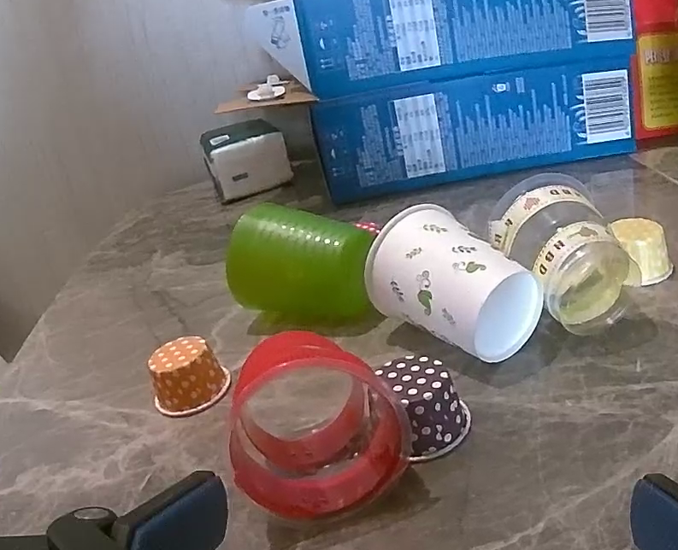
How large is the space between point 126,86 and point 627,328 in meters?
0.68

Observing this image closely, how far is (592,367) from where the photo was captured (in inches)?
11.58

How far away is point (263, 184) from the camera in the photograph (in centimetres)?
68.4

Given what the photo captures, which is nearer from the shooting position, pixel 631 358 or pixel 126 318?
pixel 631 358

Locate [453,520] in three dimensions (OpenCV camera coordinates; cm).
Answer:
(4.3, 9.5, 23.2)

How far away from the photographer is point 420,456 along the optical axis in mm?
267

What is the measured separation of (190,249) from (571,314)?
1.228 ft

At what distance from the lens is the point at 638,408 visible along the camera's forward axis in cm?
25.9

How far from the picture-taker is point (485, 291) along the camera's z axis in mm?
291

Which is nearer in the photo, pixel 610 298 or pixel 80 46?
pixel 610 298

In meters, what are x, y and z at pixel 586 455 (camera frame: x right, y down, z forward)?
(0.101, 0.075, 0.243)

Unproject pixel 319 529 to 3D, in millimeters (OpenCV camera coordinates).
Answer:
(-10, 103, 245)

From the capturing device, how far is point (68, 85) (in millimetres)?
757

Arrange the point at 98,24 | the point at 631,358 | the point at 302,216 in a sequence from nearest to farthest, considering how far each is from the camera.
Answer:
the point at 631,358 → the point at 302,216 → the point at 98,24

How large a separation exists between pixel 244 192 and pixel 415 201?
21.2cm

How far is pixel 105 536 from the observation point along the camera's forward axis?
3.27 inches

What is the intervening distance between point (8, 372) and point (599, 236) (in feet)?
1.40

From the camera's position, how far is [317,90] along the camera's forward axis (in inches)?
20.99

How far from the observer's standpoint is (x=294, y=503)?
246 millimetres

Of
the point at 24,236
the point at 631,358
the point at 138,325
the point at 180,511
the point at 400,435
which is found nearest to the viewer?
the point at 180,511

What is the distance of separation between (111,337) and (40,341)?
3.24 inches

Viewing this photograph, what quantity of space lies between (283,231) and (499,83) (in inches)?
10.70

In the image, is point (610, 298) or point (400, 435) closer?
point (400, 435)
